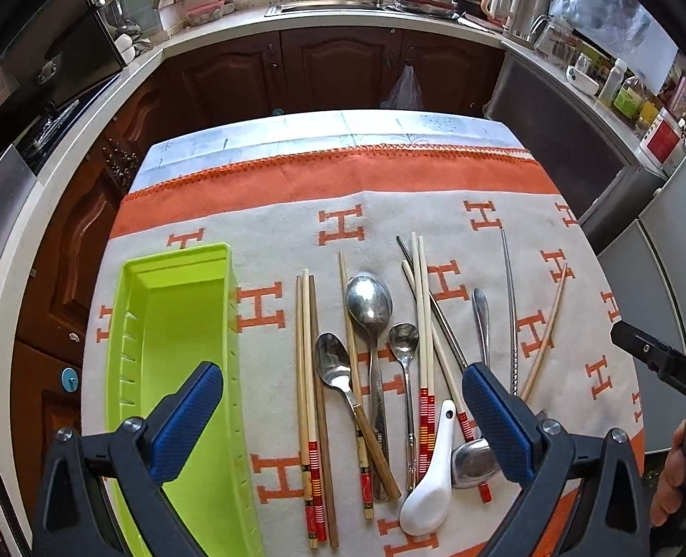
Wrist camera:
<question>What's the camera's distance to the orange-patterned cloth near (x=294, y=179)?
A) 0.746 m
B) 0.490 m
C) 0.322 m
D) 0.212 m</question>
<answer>C)</answer>
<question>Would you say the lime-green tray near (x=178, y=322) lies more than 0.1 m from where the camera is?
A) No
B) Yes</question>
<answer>B)</answer>
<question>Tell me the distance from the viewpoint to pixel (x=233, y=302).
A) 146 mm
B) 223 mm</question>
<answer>B)</answer>
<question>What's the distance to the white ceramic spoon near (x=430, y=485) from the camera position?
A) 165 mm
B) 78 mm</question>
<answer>A)</answer>
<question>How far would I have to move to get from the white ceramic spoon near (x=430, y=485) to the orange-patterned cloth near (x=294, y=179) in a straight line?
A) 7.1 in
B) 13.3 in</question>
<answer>B)</answer>
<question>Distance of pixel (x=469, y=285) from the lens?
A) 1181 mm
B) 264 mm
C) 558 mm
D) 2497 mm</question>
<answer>B)</answer>
